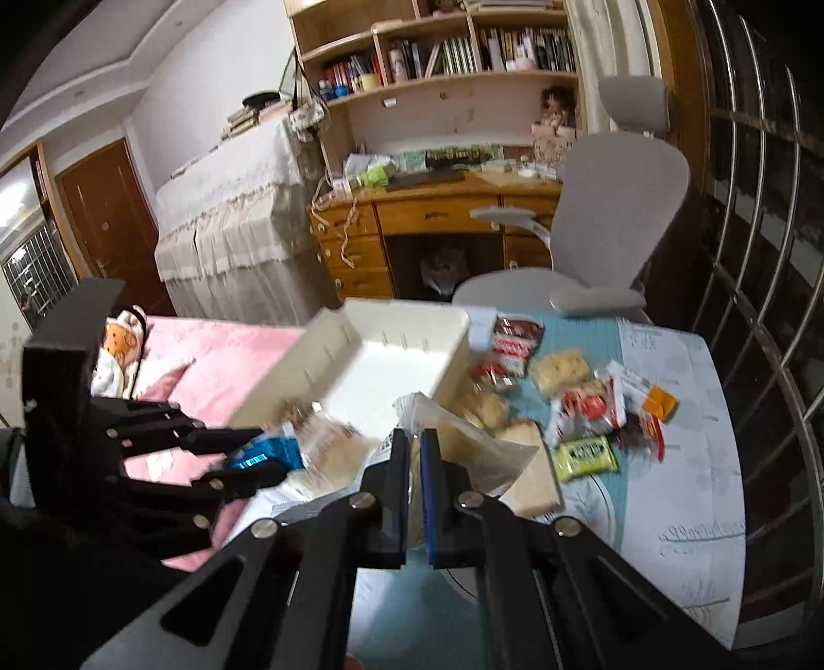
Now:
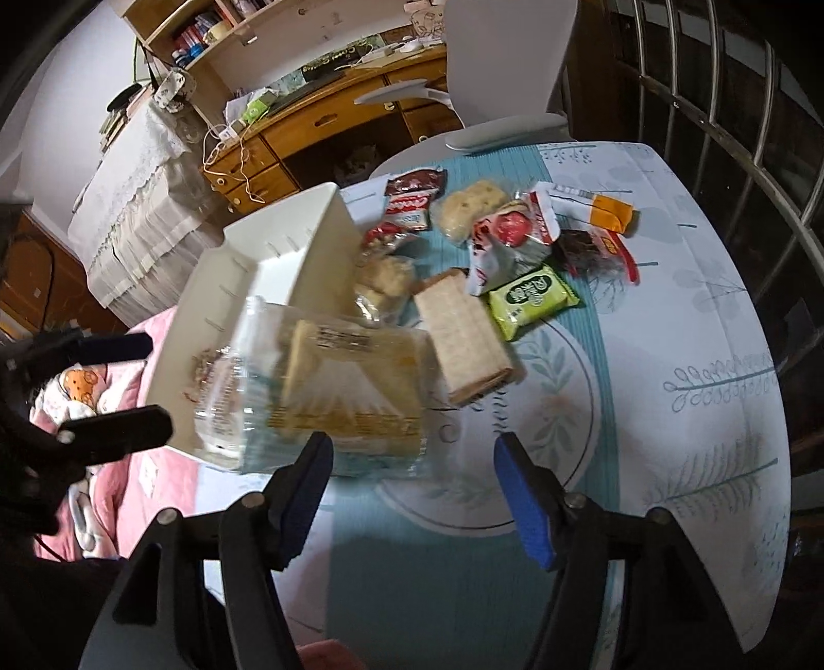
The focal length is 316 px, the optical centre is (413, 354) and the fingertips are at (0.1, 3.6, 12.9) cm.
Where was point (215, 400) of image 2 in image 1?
[310, 451]
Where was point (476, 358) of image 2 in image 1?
[535, 491]
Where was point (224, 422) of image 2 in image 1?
[315, 474]
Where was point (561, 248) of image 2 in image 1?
[619, 428]
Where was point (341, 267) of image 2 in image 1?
[452, 385]
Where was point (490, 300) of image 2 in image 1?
[558, 451]
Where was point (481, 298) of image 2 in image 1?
[553, 448]
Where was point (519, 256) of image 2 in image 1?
[588, 426]
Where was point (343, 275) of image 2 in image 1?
[452, 393]
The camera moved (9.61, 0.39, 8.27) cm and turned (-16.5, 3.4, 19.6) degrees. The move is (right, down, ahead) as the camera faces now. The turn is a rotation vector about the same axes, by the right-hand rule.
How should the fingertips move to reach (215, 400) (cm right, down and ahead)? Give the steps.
Match in image 1: (310, 451)
Lens distortion: too large to triangulate
Estimated depth ≈ 28.9 cm
Right of the camera ≈ -21.3 cm
Down from the camera ≈ 4.9 cm
From the fingertips = (right, down, depth) - fingertips = (-21.3, 4.9, 28.9) - (0.1, 3.6, 12.9) = (-21.4, 1.3, 16.0) cm
If I closed now, would that point be between the fingertips? no
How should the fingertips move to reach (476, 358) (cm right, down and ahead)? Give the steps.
Match in image 1: (535, 491)
Lens distortion: too large to triangulate
Estimated depth ≈ 25.0 cm
Right of the camera = (x - centre x) × depth / focal length = (476 - 413) × 25.0 / 316 = 5.0 cm
Down from the camera = (y - centre y) × depth / focal length = (358 - 354) × 25.0 / 316 = 0.3 cm
From the fingertips = (right, down, depth) - fingertips = (5.0, 0.3, 25.0) - (0.1, 3.6, 12.9) = (4.9, -3.3, 12.1) cm
If I closed now, would that point be between the fingertips? no
